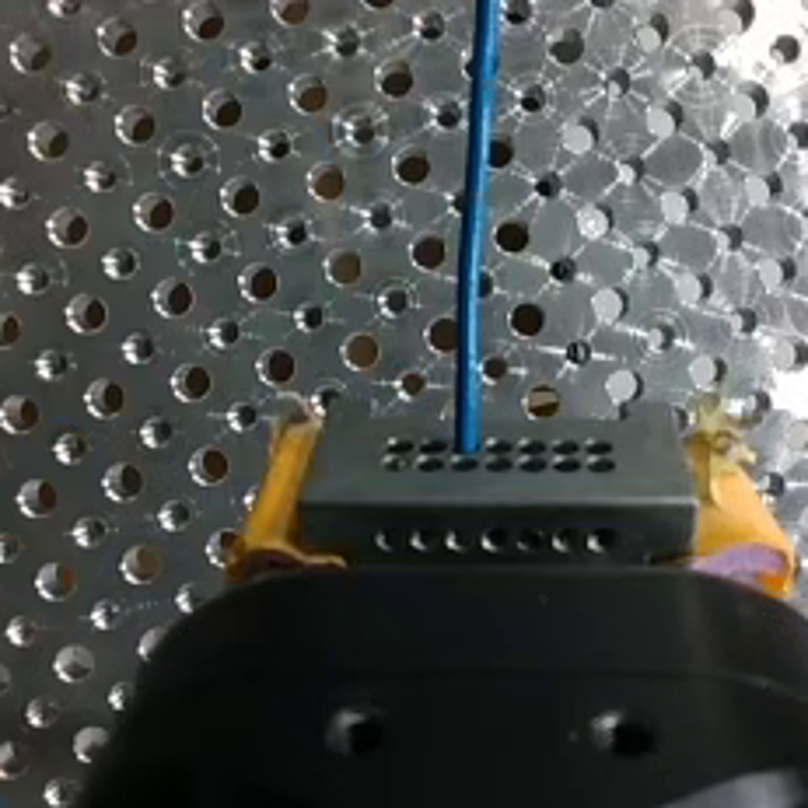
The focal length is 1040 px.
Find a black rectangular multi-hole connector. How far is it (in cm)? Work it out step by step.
Position in the image: (571, 487)
Edges: (306, 484), (690, 484)
Size in the image = 690 − 306 = 384 px
Actual size ≈ 4.1 cm
Distance from the camera = focal length × actual size / size in the image = 1040 × 4.1 / 384 = 11.1 cm
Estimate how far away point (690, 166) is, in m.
0.244
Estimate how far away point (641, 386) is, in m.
0.248
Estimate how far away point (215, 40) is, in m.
0.239
